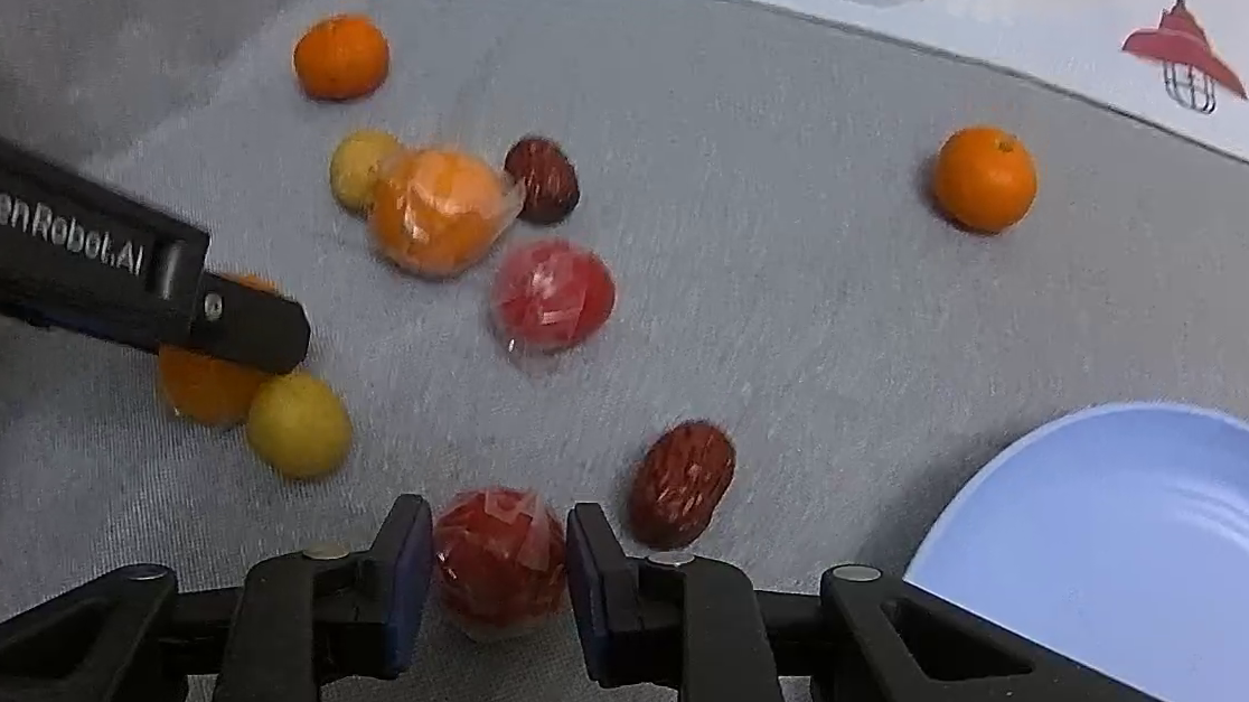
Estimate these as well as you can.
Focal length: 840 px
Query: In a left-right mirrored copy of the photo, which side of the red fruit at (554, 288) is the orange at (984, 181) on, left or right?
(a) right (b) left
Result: b
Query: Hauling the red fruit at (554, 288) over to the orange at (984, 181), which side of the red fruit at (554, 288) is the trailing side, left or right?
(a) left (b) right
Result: a
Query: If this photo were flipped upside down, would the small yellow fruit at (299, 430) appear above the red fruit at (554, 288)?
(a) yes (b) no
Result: a
